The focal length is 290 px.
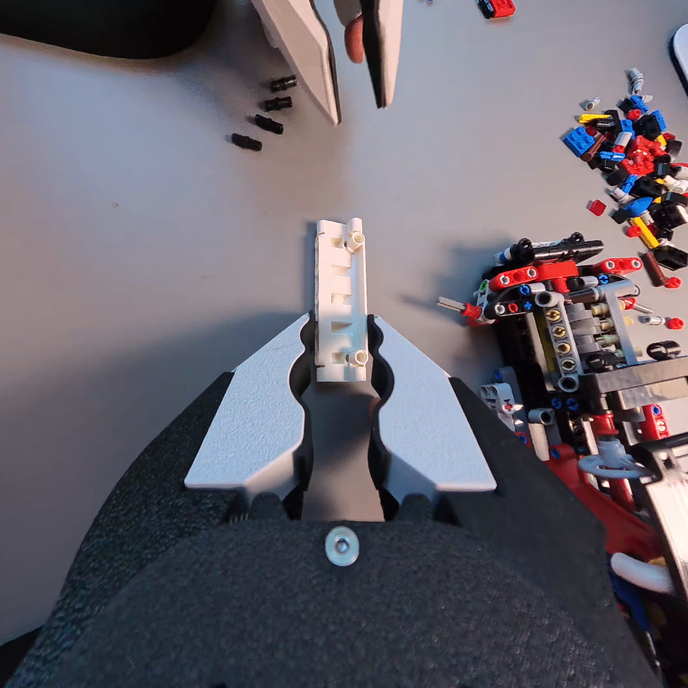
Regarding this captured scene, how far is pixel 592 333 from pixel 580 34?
25.0 cm

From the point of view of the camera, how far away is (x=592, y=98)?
8.32 inches

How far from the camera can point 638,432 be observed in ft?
0.504

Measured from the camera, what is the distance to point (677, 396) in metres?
0.119

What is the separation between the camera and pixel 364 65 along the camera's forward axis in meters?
0.190

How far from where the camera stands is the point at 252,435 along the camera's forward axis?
0.241 feet

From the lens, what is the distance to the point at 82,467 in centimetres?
13.2

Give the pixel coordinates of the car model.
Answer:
[581, 357]

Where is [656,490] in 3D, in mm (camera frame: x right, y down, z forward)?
(101, 48, 94)

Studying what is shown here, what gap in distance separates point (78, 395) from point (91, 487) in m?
0.043

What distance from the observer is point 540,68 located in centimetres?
20.9

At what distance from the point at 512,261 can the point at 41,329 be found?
24.1cm

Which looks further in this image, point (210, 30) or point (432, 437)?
point (210, 30)

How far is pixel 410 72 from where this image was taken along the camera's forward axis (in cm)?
19.4

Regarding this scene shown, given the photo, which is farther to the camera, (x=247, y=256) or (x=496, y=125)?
(x=496, y=125)

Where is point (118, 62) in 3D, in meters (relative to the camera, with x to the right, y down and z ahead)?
(-0.130, -0.162, 0.167)

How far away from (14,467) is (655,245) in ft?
1.242

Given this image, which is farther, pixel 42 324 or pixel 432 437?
pixel 42 324
